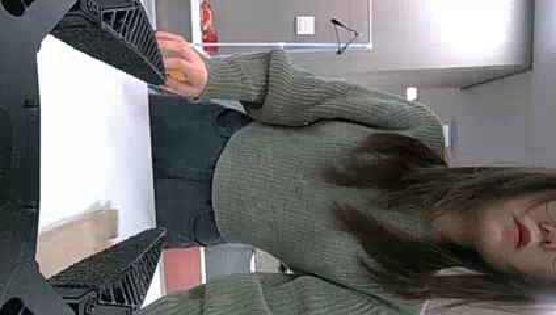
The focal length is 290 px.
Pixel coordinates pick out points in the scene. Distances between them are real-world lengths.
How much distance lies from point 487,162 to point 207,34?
2.452 meters

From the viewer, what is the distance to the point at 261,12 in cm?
201.6

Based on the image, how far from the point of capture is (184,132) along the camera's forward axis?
613 millimetres

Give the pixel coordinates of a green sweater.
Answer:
[283,171]

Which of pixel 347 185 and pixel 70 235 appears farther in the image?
pixel 347 185

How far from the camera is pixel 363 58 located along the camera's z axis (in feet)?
6.498

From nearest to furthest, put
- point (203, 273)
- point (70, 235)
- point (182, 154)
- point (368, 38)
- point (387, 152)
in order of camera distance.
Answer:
1. point (70, 235)
2. point (387, 152)
3. point (182, 154)
4. point (368, 38)
5. point (203, 273)

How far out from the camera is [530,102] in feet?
6.337

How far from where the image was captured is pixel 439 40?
1.930 meters

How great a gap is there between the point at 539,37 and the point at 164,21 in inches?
100.57

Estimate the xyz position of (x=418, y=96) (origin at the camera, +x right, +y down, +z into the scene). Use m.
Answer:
(1.839, -0.782, 3.691)

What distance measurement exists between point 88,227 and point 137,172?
5.84 inches

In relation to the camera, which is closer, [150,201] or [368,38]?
[150,201]

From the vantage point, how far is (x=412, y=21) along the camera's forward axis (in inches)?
76.16

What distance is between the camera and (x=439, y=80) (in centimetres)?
232.5

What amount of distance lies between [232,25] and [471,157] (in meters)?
2.391

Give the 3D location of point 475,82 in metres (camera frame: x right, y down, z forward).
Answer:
(1.660, -0.625, 2.367)

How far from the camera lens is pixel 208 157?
59.8 cm
